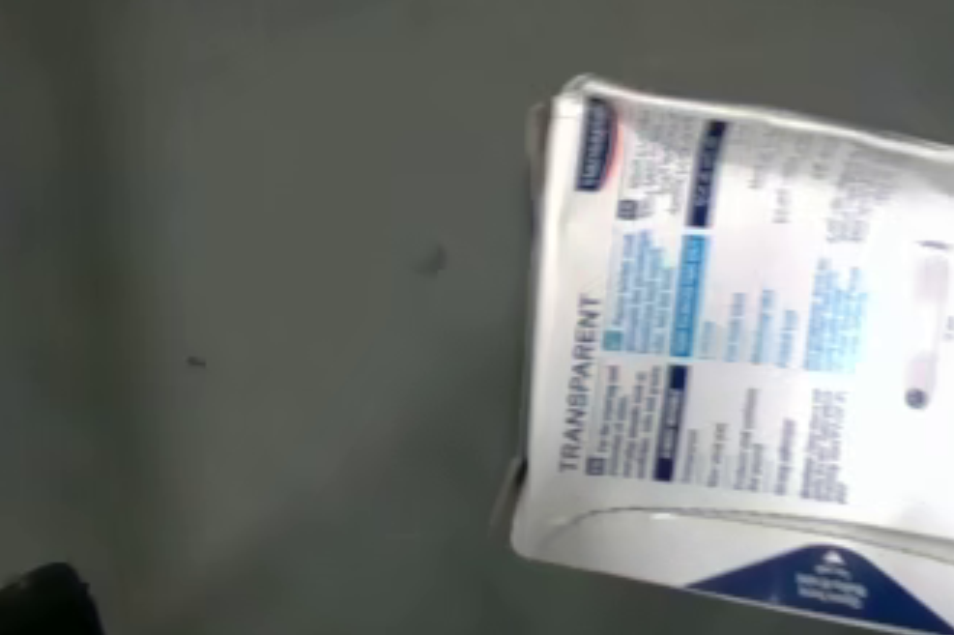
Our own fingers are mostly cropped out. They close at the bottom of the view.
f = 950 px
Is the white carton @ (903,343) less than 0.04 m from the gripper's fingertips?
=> no
